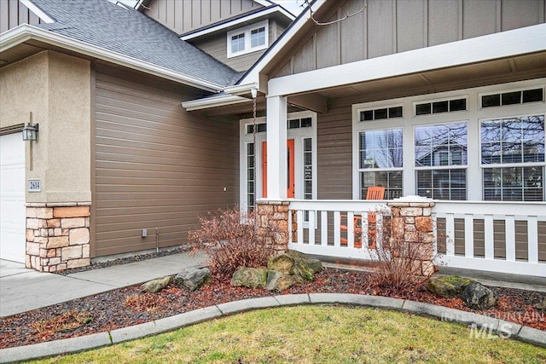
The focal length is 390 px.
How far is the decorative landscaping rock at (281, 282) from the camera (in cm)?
447.7
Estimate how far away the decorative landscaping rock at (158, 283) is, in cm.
448.0
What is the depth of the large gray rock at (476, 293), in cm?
375.8
